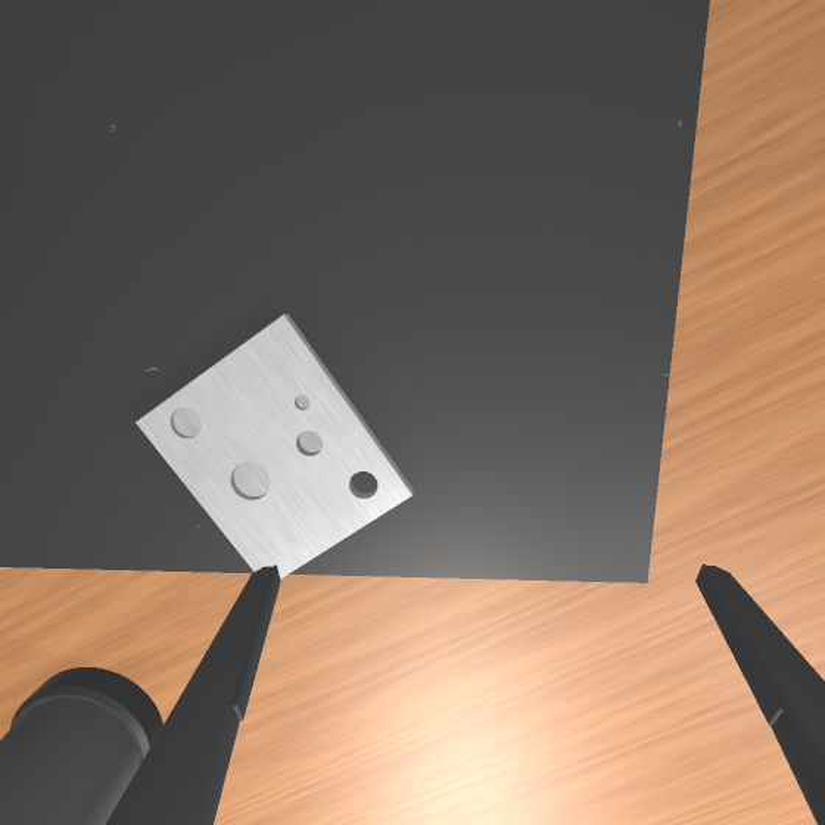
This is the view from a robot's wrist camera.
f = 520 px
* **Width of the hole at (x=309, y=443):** 15 mm
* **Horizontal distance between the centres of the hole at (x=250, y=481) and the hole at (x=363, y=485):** 64 mm
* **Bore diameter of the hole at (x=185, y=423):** 18 mm
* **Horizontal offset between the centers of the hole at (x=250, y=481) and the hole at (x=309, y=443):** 41 mm
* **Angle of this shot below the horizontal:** 78°
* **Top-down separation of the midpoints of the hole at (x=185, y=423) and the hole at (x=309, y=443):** 69 mm
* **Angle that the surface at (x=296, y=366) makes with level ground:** 0°
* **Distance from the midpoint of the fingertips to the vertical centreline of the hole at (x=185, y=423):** 147 mm
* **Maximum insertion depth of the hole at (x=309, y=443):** 8 mm
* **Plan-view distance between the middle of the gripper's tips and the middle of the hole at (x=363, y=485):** 71 mm
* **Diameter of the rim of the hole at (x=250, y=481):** 23 mm
